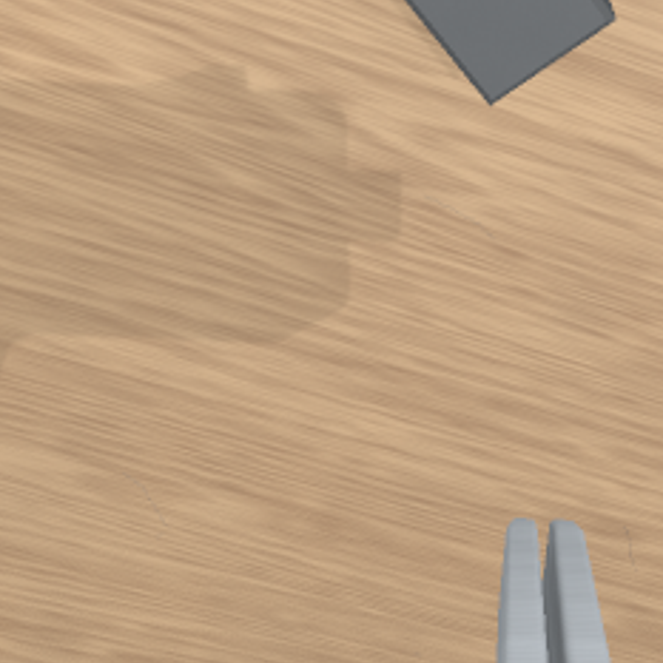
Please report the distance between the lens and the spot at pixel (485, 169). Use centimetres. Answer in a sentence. The camera sees the spot at pixel (485, 169) at a depth of 22.5 centimetres.
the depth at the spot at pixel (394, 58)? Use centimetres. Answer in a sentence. The camera sees the spot at pixel (394, 58) at a depth of 21.4 centimetres.
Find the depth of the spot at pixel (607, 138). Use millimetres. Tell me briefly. The depth of the spot at pixel (607, 138) is 219 millimetres.
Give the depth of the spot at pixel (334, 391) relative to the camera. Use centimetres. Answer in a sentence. From the viewpoint of this photo, the spot at pixel (334, 391) is 26.2 centimetres away.
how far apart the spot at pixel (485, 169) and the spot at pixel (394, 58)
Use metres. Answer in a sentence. The Euclidean distance from the spot at pixel (485, 169) to the spot at pixel (394, 58) measures 0.029 metres.
